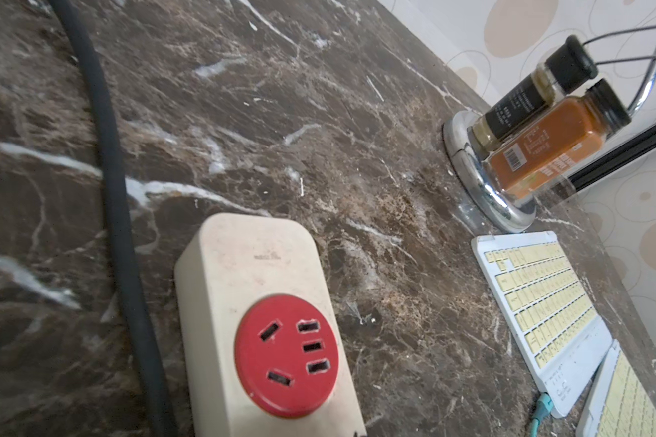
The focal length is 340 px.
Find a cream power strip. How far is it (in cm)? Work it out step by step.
Position in the image: (247, 288)
Edge pixels: (190, 398), (350, 376)
Span in the image = sqrt((350 - 190)**2 + (398 - 376)**2) = 162 px
Real span ~ 5.1 cm
Distance from the camera = focal length * real span / span in the image = 340 * 5.1 / 162 = 10.7 cm
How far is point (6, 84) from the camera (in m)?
0.116
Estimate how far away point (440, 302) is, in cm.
22.8
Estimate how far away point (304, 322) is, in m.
0.112
